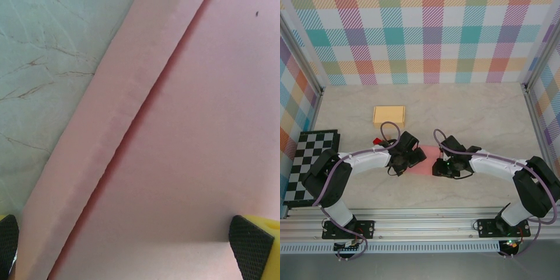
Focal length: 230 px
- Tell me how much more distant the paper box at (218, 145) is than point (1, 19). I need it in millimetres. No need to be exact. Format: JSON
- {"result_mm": 28}
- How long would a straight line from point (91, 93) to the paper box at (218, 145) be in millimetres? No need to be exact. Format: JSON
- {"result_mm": 55}
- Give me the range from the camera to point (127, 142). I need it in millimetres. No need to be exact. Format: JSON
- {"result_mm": 73}
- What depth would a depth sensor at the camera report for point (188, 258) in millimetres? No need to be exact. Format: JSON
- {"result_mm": 100}
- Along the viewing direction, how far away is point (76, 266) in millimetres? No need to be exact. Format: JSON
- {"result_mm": 75}
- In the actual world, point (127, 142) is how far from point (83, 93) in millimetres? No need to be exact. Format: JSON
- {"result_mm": 31}
